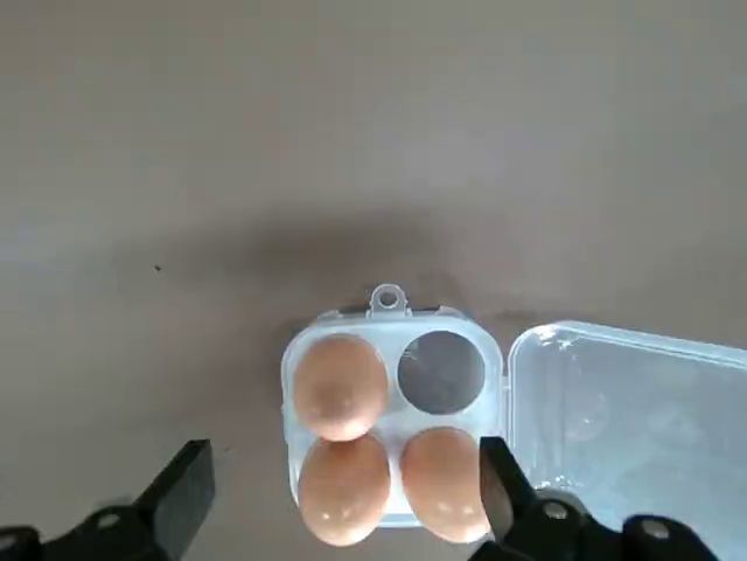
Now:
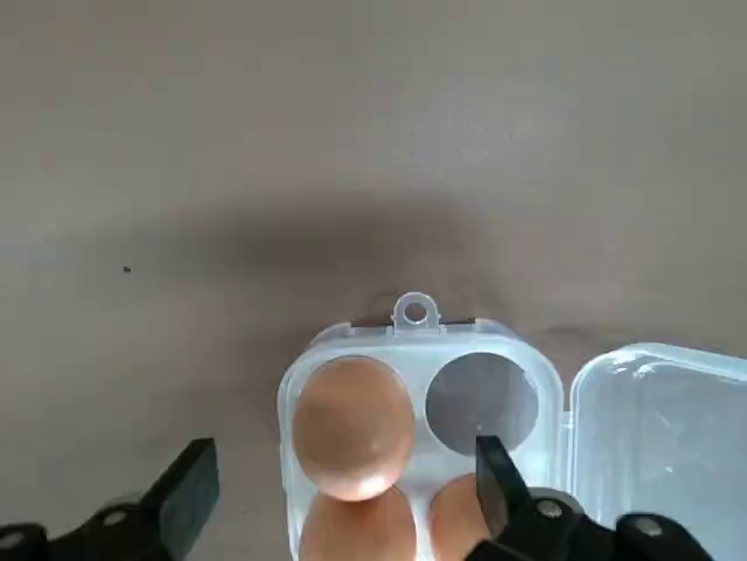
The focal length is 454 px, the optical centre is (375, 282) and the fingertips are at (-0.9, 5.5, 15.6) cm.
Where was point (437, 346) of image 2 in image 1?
[405, 325]
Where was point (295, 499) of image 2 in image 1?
[295, 446]
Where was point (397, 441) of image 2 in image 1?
[373, 396]
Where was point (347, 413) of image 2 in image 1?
[335, 377]
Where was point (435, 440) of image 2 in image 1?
[405, 400]
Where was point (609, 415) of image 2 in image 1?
[541, 378]
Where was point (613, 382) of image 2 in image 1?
[542, 352]
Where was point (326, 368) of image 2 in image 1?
[318, 344]
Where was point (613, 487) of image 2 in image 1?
[546, 437]
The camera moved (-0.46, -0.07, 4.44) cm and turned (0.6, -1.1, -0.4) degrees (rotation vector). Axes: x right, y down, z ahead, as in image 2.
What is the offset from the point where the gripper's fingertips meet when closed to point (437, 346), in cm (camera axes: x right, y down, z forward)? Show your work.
Same point in image 1: (405, 325)
Lens distortion: small
With the camera's turn undone = (405, 325) rotated by (-0.6, 1.1, 0.4) degrees = (413, 330)
Shift in x = 413 - 437 = -24 px
Pixels from centre = 413 - 375 = 38 px
Depth = (focal length * move right - pixels from centre * move ahead) / shift = (454 * (-0.46) - 38 * 4.44) / (-24) = (-208.84 - 168.72) / (-24) = -377.56 / (-24) = 15.7 cm
Right of the camera = (x - centre x) * depth / focal length = (437 - 375) * 15.7 / 454 = 2.1 cm
Down from the camera = (y - centre y) * depth / focal length = (346 - 282) * 15.7 / 454 = 2.2 cm
From the fingertips = (right, down, depth) - fingertips = (2.1, 2.2, 15.7) - (-0.9, 5.5, 15.6) = (3.0, -3.3, 0.1) cm
Between the fingers? no
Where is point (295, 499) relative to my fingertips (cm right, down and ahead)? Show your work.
Same point in image 1: (295, 446)
Lens distortion: small
With the camera's turn undone = (295, 446) rotated by (-0.6, 1.1, 0.4) degrees = (303, 450)
Shift in y = 450 - 499 = -49 px
Pixels from centre = 450 - 282 = 168 px
Depth = (focal length * move down - pixels from centre * move ahead) / shift = (454 * (-0.07) - 168 * 4.44) / (-49) = (-31.78 - 745.92) / (-49) = -777.7 / (-49) = 15.9 cm
Right of the camera = (x - centre x) * depth / focal length = (295 - 375) * 15.9 / 454 = -2.8 cm
Down from the camera = (y - centre y) * depth / focal length = (499 - 282) * 15.9 / 454 = 7.6 cm
From the fingertips = (right, down, depth) - fingertips = (-2.8, 7.6, 15.9) - (-0.9, 5.5, 15.6) = (-1.9, 2.1, 0.3) cm
Between the fingers? no
